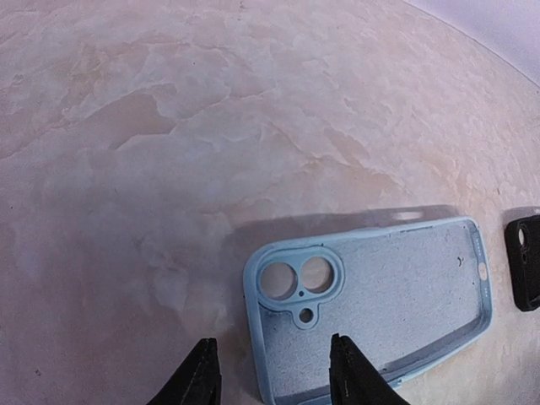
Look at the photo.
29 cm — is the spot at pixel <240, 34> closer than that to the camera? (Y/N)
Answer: Y.
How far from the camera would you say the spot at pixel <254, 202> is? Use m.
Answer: Around 0.131 m.
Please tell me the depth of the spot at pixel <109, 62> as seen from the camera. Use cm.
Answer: Around 13.0 cm.
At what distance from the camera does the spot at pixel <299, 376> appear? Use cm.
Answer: Around 11.2 cm.
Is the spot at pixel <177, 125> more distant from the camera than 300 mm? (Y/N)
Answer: N.
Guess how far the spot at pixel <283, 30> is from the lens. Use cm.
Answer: Around 17.3 cm.
